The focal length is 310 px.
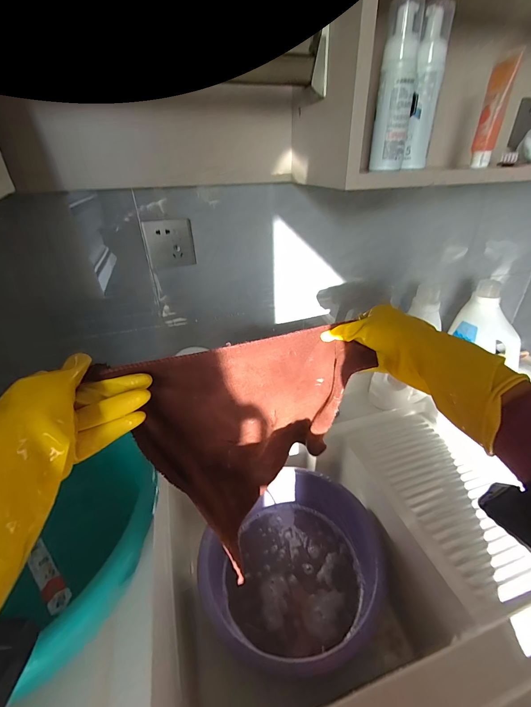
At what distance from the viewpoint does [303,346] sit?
39.9 cm

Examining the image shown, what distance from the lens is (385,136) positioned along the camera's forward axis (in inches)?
16.96

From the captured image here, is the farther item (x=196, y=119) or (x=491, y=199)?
(x=491, y=199)

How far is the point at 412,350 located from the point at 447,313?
628 mm

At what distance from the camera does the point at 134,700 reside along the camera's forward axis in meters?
0.384

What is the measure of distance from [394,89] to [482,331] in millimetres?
595

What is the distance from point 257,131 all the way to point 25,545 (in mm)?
682

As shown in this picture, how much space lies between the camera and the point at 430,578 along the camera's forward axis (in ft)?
1.667

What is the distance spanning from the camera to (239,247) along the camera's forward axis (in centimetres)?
63.4

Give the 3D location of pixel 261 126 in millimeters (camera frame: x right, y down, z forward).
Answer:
(-6, -433, 575)

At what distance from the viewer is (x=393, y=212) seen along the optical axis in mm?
663

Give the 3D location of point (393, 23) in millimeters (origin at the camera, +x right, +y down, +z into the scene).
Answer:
(167, -429, 384)

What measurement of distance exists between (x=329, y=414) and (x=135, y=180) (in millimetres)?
611

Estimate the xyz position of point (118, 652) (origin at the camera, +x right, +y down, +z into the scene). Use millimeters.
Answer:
(-195, 395, 426)

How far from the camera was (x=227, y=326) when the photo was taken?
702 millimetres

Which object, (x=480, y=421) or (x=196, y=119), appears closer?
(x=480, y=421)

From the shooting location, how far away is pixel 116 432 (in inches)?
11.73

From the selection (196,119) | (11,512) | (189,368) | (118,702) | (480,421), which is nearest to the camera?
(11,512)

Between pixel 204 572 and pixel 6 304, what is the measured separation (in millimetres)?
722

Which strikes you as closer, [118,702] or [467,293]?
[118,702]

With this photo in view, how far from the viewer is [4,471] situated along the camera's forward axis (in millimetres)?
211

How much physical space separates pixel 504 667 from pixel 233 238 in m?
0.763

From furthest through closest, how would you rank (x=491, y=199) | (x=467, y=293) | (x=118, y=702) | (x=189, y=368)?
(x=467, y=293) → (x=491, y=199) → (x=118, y=702) → (x=189, y=368)
